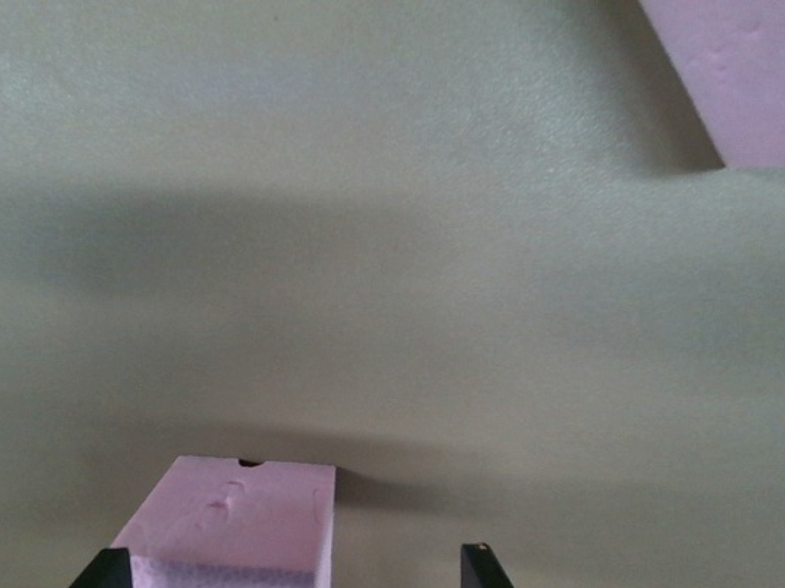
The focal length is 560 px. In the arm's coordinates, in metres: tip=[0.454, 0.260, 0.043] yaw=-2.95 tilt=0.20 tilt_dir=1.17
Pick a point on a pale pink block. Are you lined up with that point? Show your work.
Pale pink block: at (226, 541)
Spot straight below the gripper: (297, 552)
Offset right in the image ≈ -0.022 m
Offset up in the image ≈ 0.003 m
Image right, in the arm's axes = (cos(yaw), sin(yaw)) = (cos(-2.95), sin(-2.95)) = (-0.982, -0.190)
Image up, in the arm's axes = (-sin(yaw), cos(yaw)) = (0.190, -0.982)
Move = offset right × image right + offset up × image up = -0.022 × (-0.982, -0.190) + 0.003 × (0.190, -0.982) = (0.022, 0.001) m
New position = tip + move = (0.454, 0.260) + (0.022, 0.001) = (0.476, 0.261) m
Length of the move = √(0.022² + 0.001²) = 0.022 m
Lined up (within 0.02 m)? 0.022 ≥ 0.02, so no
